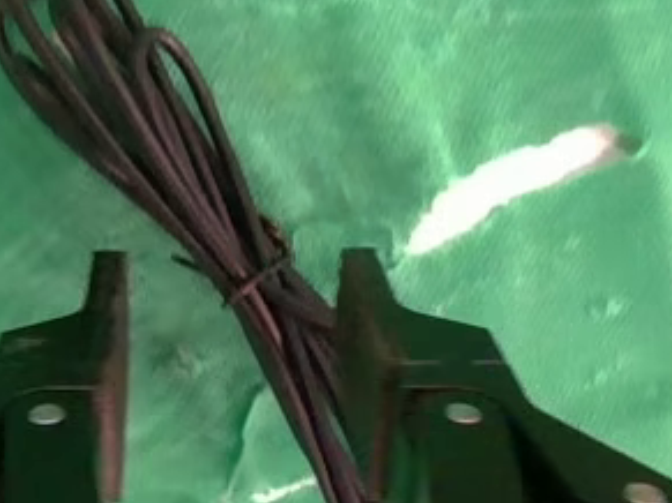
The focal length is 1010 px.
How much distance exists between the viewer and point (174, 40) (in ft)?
0.61

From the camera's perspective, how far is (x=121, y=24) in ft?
0.59

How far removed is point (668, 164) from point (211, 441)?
4.27 inches

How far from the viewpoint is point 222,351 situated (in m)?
0.20

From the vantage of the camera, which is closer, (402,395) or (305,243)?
(402,395)

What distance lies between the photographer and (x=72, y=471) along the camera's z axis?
11.0 centimetres

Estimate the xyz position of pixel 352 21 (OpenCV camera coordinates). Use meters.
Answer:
(0.002, -0.044, 0.198)

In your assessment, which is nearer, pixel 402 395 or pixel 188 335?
pixel 402 395

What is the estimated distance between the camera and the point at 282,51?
19.5cm

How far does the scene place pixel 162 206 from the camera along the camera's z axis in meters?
0.19

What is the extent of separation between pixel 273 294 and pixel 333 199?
2.3 cm

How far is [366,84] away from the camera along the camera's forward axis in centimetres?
19.9

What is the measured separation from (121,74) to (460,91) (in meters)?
0.07

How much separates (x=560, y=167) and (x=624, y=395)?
5.1cm

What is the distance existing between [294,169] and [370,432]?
0.07 metres

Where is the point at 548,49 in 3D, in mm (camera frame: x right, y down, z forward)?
(41, -40, 209)

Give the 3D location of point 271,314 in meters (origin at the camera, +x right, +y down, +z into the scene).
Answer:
(-0.013, 0.012, 0.194)

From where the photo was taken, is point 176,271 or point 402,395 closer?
point 402,395

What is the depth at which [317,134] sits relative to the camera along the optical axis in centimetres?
19.8

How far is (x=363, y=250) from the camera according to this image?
0.576 ft

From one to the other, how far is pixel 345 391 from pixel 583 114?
0.274 ft
